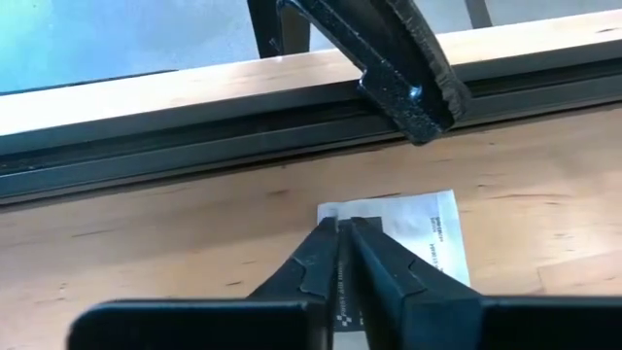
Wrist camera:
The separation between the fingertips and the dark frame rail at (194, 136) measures 59 millimetres.
